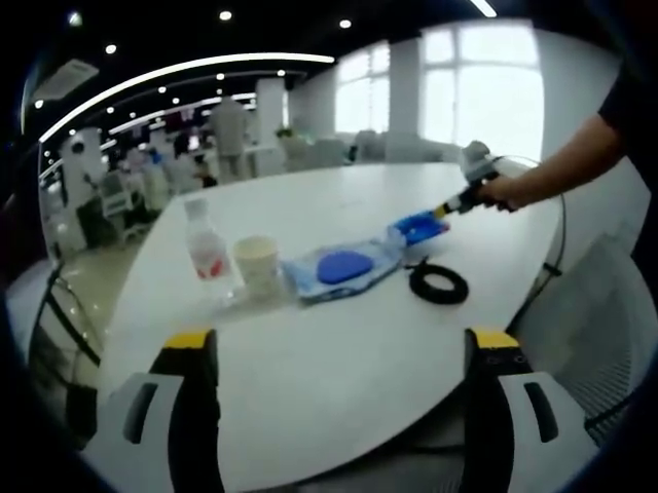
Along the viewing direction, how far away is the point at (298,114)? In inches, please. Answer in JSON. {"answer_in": 214.1}
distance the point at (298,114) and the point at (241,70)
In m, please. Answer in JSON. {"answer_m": 2.239}
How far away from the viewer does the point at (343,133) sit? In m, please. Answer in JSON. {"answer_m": 4.141}
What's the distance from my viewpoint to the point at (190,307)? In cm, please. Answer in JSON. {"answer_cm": 29.6}
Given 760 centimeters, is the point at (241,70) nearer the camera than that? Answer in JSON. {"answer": true}
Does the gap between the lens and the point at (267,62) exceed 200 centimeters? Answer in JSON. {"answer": true}
